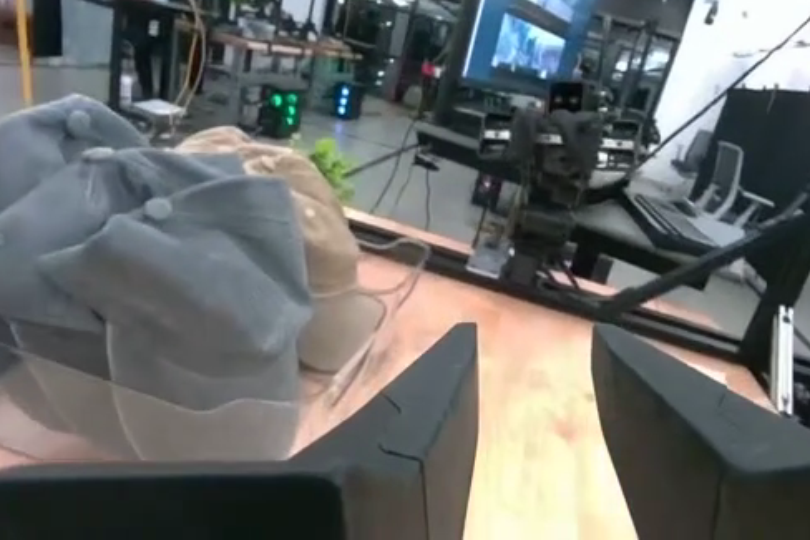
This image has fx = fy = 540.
<question>Is the grey hats @ 126,258 less than 50 cm from where the fingers end? Return a boolean.</question>
<answer>true</answer>
